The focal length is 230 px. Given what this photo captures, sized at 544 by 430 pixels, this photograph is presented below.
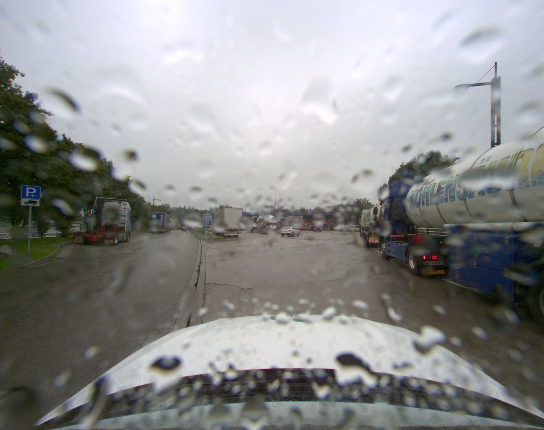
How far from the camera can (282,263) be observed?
9515 millimetres

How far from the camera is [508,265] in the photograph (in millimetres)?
3664

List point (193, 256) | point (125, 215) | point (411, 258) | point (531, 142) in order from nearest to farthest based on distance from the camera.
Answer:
1. point (531, 142)
2. point (411, 258)
3. point (193, 256)
4. point (125, 215)

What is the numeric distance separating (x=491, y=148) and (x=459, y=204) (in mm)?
1284

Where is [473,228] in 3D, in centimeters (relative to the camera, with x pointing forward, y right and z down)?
(469, 426, 28)

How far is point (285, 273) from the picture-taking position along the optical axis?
7.33 metres

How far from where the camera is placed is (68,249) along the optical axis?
15.1m

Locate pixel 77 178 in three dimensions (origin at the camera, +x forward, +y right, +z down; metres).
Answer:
(23.04, -17.96, -3.28)

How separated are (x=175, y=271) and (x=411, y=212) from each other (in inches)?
327

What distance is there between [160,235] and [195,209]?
58.9 feet

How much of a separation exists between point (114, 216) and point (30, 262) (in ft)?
42.0

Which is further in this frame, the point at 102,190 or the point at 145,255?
the point at 145,255

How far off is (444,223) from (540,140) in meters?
2.78

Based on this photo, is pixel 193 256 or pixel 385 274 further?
pixel 193 256

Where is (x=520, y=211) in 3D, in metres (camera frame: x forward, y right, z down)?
(3.69, 4.17, -0.06)

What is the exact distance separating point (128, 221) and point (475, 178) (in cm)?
2539

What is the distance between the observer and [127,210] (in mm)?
22471

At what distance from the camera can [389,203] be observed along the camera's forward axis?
397 inches

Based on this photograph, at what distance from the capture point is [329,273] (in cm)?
735

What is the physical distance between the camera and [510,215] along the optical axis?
3.81 metres

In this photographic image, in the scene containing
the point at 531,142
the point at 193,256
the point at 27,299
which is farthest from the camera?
the point at 193,256

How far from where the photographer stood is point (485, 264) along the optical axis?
4140mm

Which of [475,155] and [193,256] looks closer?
[475,155]
